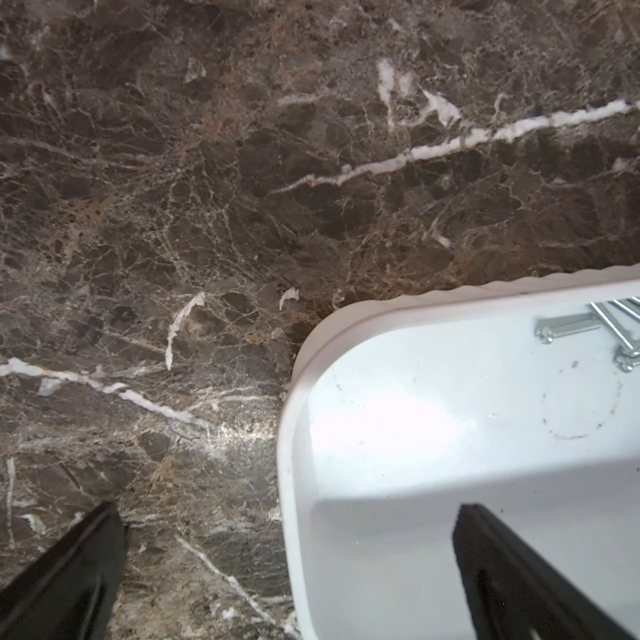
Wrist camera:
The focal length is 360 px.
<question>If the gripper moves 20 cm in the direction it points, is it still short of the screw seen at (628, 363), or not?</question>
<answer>Nope</answer>
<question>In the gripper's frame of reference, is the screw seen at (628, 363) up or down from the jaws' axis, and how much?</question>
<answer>Down 2.3 cm</answer>
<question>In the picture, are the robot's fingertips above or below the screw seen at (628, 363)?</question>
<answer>Below</answer>
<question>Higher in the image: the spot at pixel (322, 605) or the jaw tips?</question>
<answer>The jaw tips</answer>
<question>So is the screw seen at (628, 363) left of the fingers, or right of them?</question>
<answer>Right</answer>
